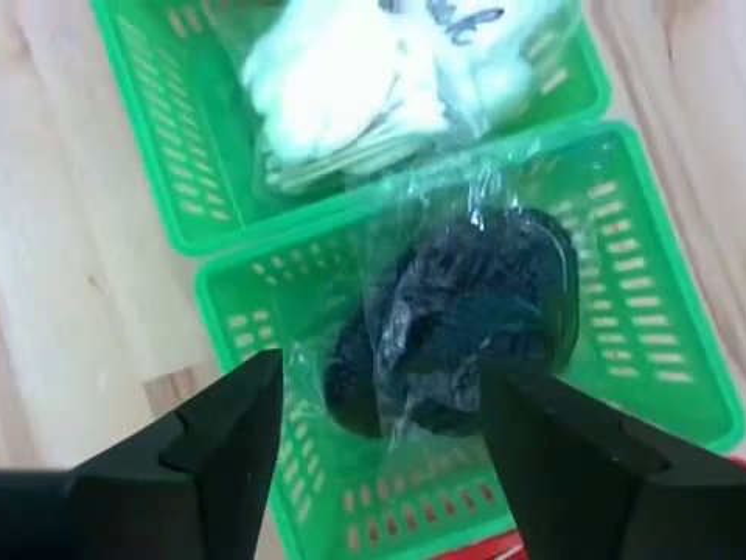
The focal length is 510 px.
Q1. The green basket at pixel 644,296: nearer than 5.8 centimeters to the end effector's fingertips?
A1. no

